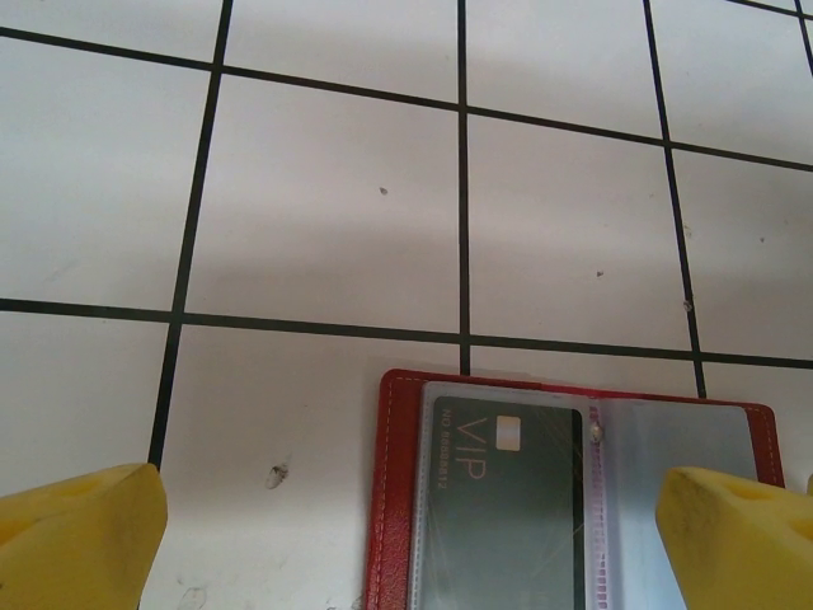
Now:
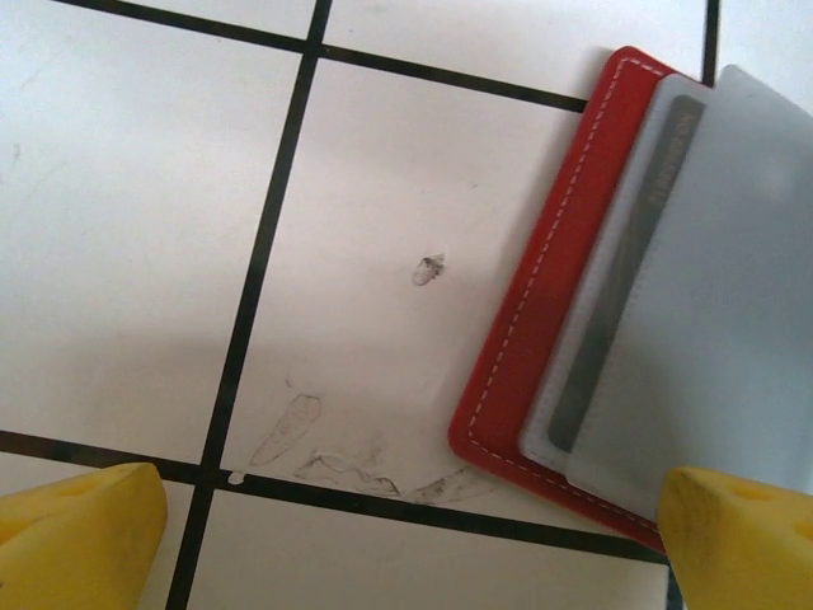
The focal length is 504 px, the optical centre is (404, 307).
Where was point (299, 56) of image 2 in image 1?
[166, 325]
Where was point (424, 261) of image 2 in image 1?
[273, 469]
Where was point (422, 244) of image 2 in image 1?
[271, 457]
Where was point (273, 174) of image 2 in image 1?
[155, 421]
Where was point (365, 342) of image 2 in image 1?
[235, 539]
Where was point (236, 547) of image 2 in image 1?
out of view
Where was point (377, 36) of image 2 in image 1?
[225, 300]
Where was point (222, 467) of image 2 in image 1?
out of view
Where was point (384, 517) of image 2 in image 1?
out of view
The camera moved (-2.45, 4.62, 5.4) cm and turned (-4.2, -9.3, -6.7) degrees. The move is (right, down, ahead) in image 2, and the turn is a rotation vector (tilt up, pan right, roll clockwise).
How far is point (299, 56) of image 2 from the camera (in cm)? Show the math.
Same point in image 1: (166, 325)
Lens distortion: small
Without the rotation = (166, 325) rotated by (4.2, 9.3, 6.7) degrees = (261, 266)
Shift in y = 266 - 56 = 210 px
Pixels from centre = 266 - 307 = -41 px
Depth = (focal length × move down - pixels from centre × move ahead) / shift = (504 × 4.62 - (-41) × 5.4) / 210 = (2328.48 - (-221.4)) / 210 = 2549.88 / 210 = 12.1 cm
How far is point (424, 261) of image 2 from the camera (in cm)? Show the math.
Same point in image 1: (273, 469)
Lens distortion: small
Without the rotation = (273, 469) rotated by (4.2, 9.3, 6.7) degrees = (344, 414)
Shift in y = 414 - 261 = 153 px
Pixels from centre = 414 - 307 = 107 px
Depth = (focal length × move down - pixels from centre × move ahead) / shift = (504 × 4.62 - 107 × 5.4) / 153 = (2328.48 - 577.8) / 153 = 1750.68 / 153 = 11.4 cm
